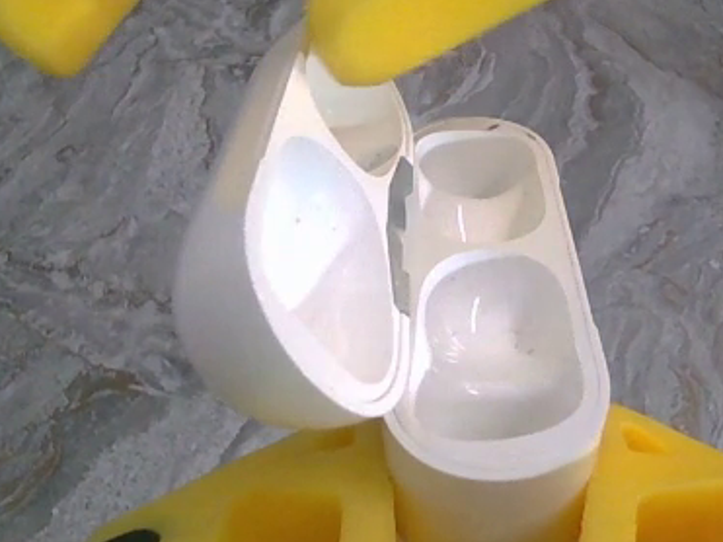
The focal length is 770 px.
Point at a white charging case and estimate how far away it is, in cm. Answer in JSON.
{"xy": [377, 270], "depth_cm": 7.4}
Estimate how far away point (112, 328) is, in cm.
38.0
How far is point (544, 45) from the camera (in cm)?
54.2
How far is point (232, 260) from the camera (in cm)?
5.6
